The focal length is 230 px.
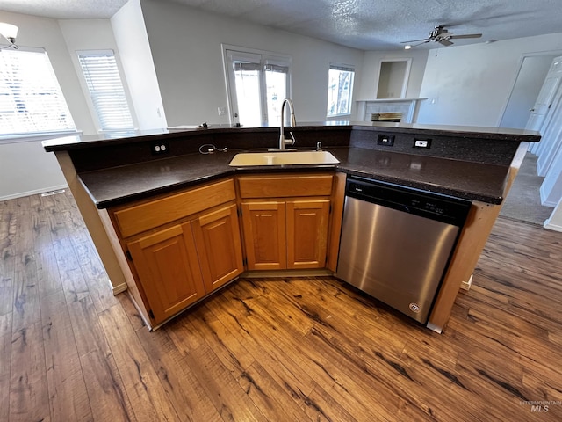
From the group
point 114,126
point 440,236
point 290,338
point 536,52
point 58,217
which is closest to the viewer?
point 440,236

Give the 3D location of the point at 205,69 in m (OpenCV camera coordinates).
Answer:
(-1.11, -2.06, 3.30)

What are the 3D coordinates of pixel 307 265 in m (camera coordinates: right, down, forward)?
(0.21, 0.42, 1.74)

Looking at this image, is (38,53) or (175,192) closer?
(175,192)

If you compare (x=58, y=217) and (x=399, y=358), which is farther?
(x=58, y=217)

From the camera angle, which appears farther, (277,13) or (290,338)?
(277,13)

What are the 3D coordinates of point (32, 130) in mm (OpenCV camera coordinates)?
(-3955, -1276, 3588)

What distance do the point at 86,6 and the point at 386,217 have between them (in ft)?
14.6

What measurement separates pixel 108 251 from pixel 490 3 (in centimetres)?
530

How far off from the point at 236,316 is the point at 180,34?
3.50 metres

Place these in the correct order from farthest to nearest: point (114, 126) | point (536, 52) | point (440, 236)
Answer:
point (536, 52) → point (114, 126) → point (440, 236)

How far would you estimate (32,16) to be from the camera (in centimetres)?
321

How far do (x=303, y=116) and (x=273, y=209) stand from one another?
14.0 feet

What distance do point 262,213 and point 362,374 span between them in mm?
1059

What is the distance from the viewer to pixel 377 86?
254 inches

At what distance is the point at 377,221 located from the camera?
1.33 m

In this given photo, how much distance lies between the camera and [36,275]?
192 cm

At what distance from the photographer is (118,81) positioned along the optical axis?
3.71 metres

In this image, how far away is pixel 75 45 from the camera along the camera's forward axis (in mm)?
3541

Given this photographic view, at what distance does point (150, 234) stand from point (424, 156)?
1826 millimetres

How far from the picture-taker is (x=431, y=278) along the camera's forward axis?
4.07ft

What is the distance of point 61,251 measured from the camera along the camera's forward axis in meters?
2.24

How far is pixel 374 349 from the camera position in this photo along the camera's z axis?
50.6 inches
